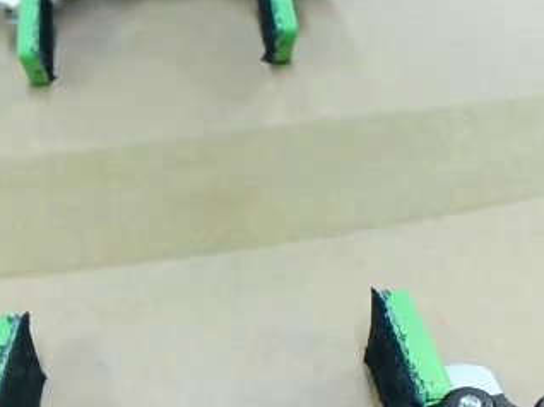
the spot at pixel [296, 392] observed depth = 14.4 cm
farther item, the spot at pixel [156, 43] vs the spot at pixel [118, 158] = the spot at pixel [156, 43]
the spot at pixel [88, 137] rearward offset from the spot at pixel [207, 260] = 2.7 cm
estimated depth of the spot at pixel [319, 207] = 19.3 cm
